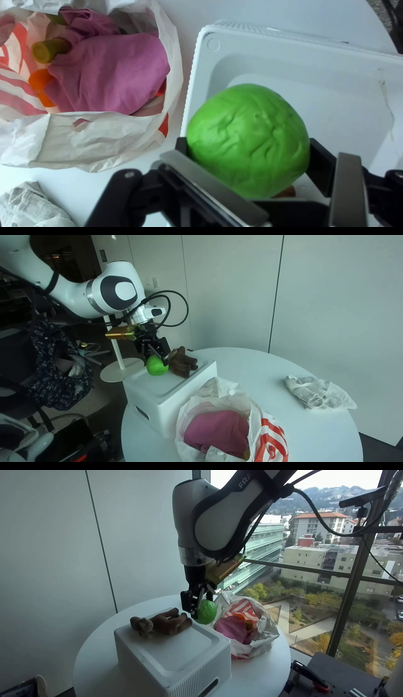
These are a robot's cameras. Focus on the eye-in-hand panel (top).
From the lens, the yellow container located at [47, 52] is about 42 centimeters away.
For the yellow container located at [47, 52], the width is 4 centimeters.
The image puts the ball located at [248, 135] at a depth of 12 centimeters.
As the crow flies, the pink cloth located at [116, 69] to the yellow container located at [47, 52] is 13 centimeters.
